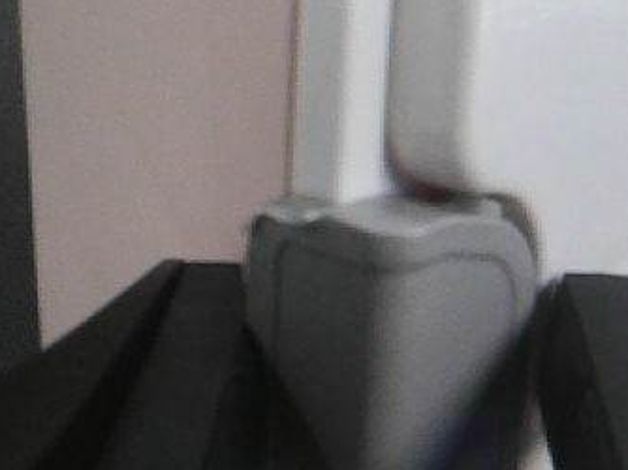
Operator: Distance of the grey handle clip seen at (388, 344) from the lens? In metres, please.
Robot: 0.094 metres.
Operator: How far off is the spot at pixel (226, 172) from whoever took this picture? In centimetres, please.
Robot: 11.0 centimetres.
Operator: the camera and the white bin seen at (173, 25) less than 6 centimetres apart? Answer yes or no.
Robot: No.
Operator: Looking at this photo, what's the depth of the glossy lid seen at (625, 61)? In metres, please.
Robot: 0.112 metres.
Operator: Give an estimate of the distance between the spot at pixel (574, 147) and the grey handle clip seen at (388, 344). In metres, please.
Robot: 0.036 metres.
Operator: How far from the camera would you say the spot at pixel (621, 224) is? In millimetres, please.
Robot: 123 millimetres.
